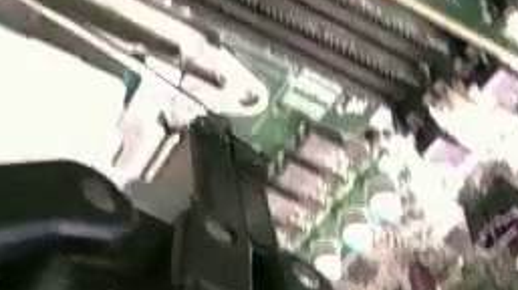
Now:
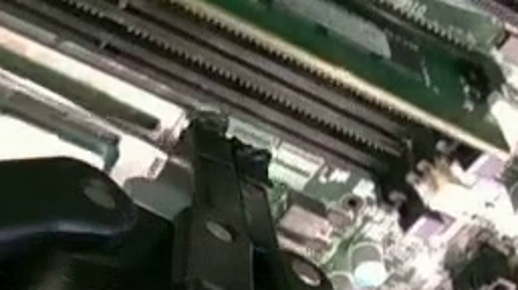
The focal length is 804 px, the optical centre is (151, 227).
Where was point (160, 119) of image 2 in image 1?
[181, 47]
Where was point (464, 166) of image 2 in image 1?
[481, 85]
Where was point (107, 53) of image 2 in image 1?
out of view
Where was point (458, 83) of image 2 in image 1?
out of view
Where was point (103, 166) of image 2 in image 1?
[125, 92]
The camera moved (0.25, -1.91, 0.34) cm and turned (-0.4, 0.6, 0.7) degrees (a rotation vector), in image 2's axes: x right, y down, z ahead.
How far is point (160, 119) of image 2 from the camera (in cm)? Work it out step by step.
In image 1: (181, 47)
Lens distortion: small
Without the rotation = (181, 47) rotated by (0.4, -0.6, -0.7) degrees = (170, 41)
Shift in y = 41 - 119 = -78 px
Pixels from centre = 41 - 227 = -186 px
Depth = (focal length · move down - pixels from centre · move ahead) / shift = (804 · (-1.91) - (-186) · 0.34) / (-78) = (-1535.64 - (-63.24)) / (-78) = -1472.4 / (-78) = 18.9 cm
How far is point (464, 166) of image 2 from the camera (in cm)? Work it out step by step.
In image 1: (481, 85)
Lens distortion: small
Without the rotation = (481, 85) rotated by (0.4, -0.6, -0.7) degrees = (470, 76)
Shift in y = 76 - 166 = -90 px
Pixels from centre = 76 - 227 = -151 px
Depth = (focal length · move down - pixels from centre · move ahead) / shift = (804 · (-1.91) - (-151) · 0.34) / (-90) = (-1535.64 - (-51.34)) / (-90) = -1484.3 / (-90) = 16.5 cm
